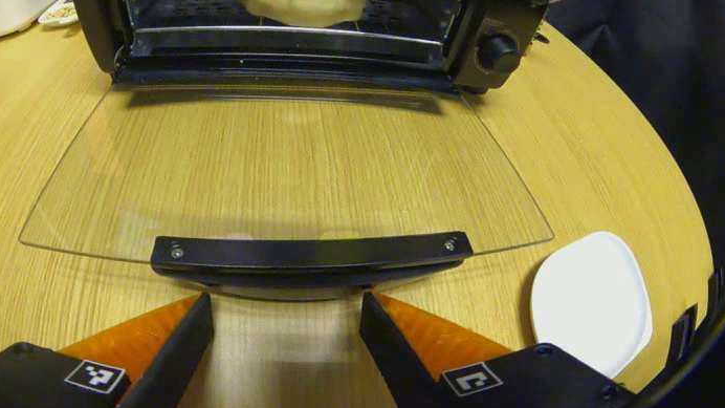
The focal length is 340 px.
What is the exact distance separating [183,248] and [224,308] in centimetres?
4.5

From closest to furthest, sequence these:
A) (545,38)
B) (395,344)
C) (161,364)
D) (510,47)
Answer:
(161,364)
(395,344)
(510,47)
(545,38)

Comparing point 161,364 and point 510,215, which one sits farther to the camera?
point 510,215

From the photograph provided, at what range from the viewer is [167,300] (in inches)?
5.09

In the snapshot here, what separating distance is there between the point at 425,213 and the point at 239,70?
15.4cm

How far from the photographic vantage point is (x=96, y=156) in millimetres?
155

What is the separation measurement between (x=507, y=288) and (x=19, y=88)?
16.31 inches

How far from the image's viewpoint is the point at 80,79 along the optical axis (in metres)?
0.183

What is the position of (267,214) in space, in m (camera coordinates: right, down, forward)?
(-0.048, 0.007, 0.166)

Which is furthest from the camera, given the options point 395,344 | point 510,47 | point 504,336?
point 510,47

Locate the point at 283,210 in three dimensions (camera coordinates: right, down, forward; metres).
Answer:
(-0.040, 0.004, 0.169)

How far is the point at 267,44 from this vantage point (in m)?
0.191

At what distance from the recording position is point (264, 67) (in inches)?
7.61

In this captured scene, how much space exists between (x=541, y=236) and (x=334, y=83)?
0.588ft

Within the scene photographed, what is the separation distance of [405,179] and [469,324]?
101mm

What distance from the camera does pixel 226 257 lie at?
0.369 ft

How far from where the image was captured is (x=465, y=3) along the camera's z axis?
0.589 feet

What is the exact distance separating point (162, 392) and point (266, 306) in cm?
7.0

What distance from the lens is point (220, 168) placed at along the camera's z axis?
0.174 meters

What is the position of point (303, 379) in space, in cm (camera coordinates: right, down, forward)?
(-2.1, 8.8, 12.7)

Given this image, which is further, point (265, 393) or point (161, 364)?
point (265, 393)

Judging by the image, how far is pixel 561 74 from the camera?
1.148 ft

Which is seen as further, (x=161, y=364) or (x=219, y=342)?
(x=219, y=342)
